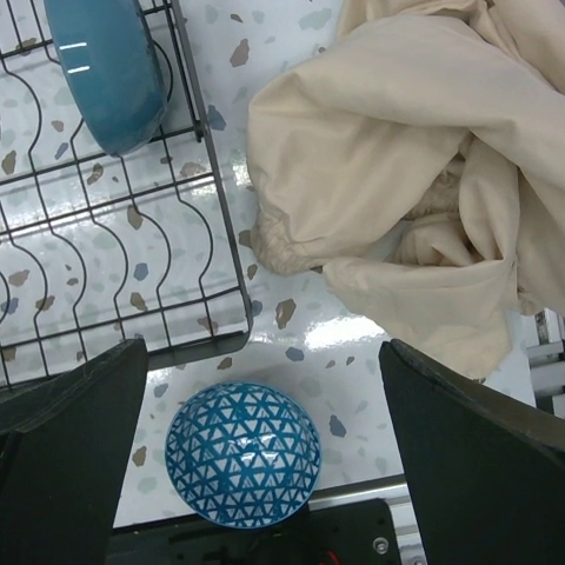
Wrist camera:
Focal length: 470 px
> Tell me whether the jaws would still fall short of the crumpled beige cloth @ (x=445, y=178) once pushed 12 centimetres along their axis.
yep
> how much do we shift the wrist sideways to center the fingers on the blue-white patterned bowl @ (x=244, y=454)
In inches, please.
left: 0.7 inches
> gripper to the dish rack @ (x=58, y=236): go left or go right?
left
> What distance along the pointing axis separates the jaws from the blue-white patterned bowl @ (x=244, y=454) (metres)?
0.062 metres
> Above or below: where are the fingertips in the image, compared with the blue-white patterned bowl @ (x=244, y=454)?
above
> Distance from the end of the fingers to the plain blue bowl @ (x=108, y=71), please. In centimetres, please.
20.1 centimetres
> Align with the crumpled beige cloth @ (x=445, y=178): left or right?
right
